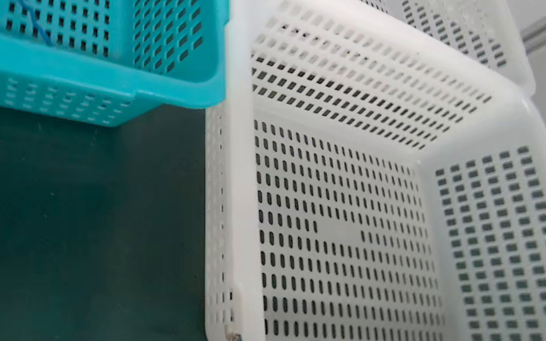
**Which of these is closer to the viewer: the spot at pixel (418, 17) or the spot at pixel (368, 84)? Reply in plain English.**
The spot at pixel (368, 84) is closest.

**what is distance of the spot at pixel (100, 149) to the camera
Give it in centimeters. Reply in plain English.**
Maybe 26.2 cm.

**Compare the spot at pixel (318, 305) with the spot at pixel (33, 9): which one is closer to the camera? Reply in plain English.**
The spot at pixel (33, 9) is the nearer one.

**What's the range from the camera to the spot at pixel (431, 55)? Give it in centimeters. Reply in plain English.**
I'd say 36.8 cm.

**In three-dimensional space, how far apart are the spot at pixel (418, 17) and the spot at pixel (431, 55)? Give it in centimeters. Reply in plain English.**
Straight line: 24.3 cm.

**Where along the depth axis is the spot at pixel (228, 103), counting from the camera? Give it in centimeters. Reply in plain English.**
Around 20.8 cm.

